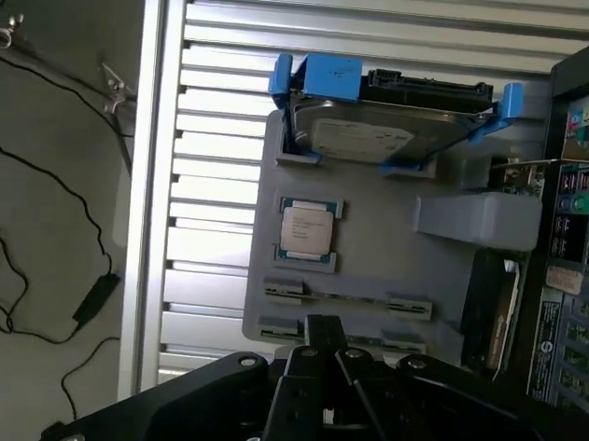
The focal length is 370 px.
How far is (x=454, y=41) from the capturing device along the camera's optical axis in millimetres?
329

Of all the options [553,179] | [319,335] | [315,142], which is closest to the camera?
[319,335]

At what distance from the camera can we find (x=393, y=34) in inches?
13.01

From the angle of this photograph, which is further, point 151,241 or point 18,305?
point 18,305

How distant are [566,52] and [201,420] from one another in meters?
0.407

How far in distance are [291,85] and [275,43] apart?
18.5 centimetres

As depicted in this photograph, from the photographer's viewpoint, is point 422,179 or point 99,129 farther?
point 99,129

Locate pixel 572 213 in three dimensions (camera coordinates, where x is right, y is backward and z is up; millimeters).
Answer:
(222, -291, 5)

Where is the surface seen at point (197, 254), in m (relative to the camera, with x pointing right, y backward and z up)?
(-0.090, -0.339, -0.031)

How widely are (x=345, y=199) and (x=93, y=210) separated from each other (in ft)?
3.751

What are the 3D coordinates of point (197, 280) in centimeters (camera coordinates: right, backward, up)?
(-9.0, -33.9, -5.5)

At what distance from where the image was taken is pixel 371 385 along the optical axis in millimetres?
88

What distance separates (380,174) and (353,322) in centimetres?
13.3

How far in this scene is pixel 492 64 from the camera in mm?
328

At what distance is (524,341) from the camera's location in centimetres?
31.9

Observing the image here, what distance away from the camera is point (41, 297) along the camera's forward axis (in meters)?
1.243

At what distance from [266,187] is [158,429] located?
26.0 cm

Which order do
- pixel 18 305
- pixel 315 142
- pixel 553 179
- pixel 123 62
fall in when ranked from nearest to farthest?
pixel 315 142, pixel 553 179, pixel 123 62, pixel 18 305

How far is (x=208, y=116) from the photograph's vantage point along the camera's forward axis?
33.5 cm

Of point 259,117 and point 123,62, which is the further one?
point 123,62

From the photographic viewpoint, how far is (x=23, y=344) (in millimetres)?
1256

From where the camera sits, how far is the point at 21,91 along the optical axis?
1.216 metres

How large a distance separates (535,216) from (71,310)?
141.0cm
